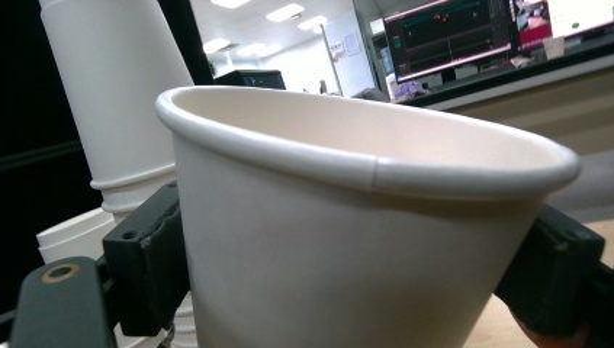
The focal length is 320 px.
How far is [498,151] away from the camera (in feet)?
0.288

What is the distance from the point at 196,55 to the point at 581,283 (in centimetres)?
140.5

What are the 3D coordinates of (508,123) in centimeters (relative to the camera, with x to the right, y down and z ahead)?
(91.1, -22.6, 141.5)

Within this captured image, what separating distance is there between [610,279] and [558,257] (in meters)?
0.011

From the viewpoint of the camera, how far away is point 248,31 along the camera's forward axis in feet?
13.167

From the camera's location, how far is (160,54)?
0.187 m

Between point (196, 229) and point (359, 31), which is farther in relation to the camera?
point (359, 31)

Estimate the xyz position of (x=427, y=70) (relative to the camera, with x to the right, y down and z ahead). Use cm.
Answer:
(66.0, -56.8, 172.1)

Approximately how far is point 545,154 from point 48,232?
321 millimetres

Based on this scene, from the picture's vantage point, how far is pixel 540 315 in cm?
6.7

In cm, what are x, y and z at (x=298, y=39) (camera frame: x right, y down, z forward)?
(-11.3, -178.3, 417.9)

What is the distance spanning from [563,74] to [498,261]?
5.348 feet

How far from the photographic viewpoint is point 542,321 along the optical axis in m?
0.067

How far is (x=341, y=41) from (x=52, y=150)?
4.227 metres

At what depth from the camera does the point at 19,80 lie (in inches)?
39.11

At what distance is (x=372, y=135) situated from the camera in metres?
0.130

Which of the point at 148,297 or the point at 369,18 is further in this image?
the point at 369,18

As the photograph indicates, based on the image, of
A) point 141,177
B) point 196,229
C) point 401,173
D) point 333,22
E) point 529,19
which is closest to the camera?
point 401,173

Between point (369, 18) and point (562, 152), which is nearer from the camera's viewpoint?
point (562, 152)

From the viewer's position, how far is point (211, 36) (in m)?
3.997

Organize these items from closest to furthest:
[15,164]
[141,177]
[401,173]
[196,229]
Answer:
[401,173], [196,229], [141,177], [15,164]

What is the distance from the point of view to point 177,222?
0.246 feet

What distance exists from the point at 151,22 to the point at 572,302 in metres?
0.225
